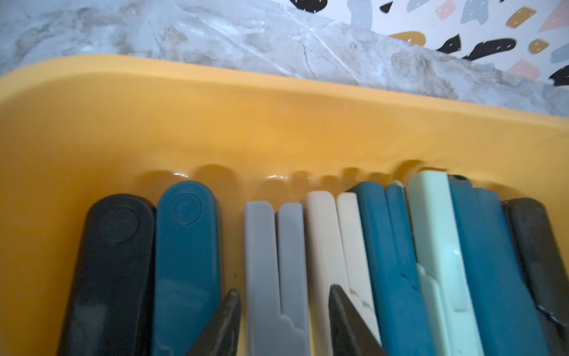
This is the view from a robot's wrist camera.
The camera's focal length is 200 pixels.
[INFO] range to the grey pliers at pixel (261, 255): 9.9 cm
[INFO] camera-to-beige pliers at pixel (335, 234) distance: 11.3 cm
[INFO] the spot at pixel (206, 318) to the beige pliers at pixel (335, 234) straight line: 7.5 cm
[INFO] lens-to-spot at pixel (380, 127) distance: 10.7 cm
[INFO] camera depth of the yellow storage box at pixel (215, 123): 9.5 cm
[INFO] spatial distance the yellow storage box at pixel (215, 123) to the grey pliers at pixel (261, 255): 6.4 cm
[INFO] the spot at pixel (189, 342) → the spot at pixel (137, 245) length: 4.8 cm
